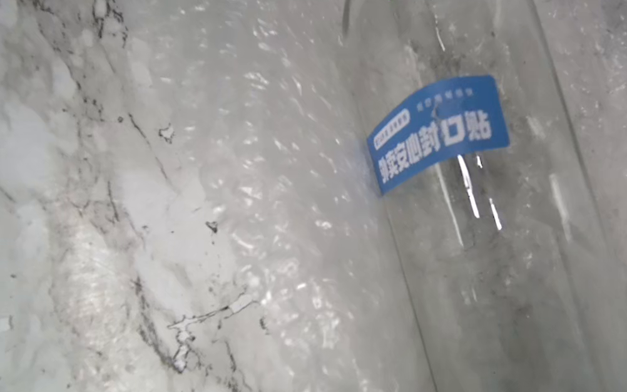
real distance the spot at pixel column 117, row 44 to the spot at pixel column 609, row 154: 21.5 centimetres
the spot at pixel column 199, row 362 to the spot at pixel column 106, row 289 straight line: 3.9 centimetres
the spot at pixel column 199, row 362 z distance from camera: 15.3 centimetres
